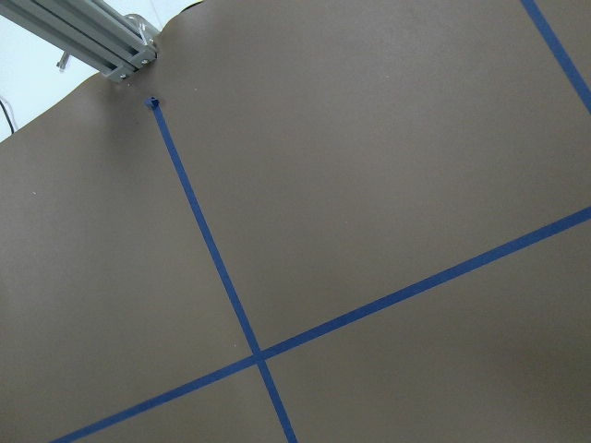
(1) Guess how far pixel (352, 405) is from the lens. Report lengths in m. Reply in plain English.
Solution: From the lens, pixel (352, 405) is about 0.424 m away.
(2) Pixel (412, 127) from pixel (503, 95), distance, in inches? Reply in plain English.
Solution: Taking depth into account, pixel (412, 127) and pixel (503, 95) are 3.5 in apart.
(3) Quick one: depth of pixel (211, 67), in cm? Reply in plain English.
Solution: Pixel (211, 67) lies at roughly 49.8 cm from the camera.
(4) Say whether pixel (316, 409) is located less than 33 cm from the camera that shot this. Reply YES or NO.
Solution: NO.
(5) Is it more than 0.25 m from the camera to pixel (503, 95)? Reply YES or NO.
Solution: YES.
